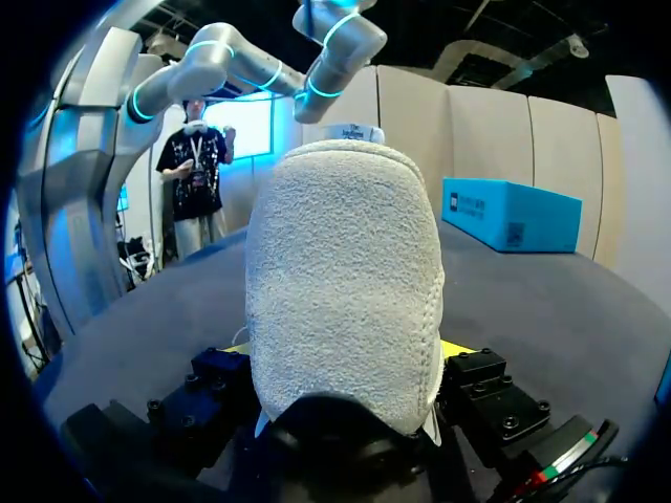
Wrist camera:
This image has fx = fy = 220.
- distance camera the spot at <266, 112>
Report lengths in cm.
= 159.2
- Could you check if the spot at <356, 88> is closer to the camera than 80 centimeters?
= No
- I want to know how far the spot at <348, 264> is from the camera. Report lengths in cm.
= 6.6
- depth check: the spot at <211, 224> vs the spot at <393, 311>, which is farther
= spot at <211, 224>
